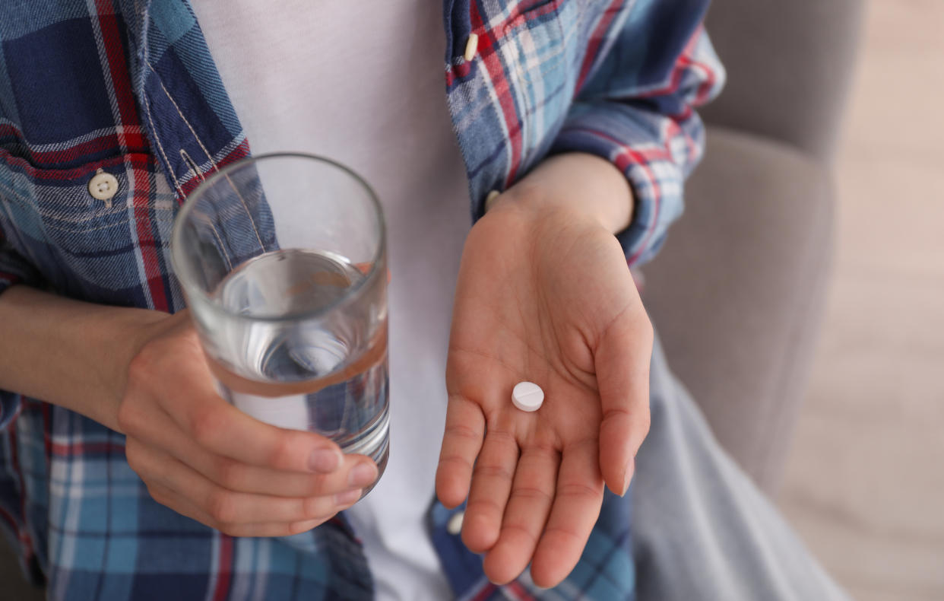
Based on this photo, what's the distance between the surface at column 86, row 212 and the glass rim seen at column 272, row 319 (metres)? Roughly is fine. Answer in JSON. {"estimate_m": 0.17}
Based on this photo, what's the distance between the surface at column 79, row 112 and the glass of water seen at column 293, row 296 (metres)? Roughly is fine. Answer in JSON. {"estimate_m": 0.14}
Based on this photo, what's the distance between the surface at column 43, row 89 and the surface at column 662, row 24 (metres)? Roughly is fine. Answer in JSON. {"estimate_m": 0.33}
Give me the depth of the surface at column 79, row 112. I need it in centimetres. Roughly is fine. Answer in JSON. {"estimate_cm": 48}
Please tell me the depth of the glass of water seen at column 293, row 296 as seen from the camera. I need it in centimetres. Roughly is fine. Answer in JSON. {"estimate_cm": 43}
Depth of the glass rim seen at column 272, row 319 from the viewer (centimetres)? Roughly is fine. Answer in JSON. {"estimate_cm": 36}
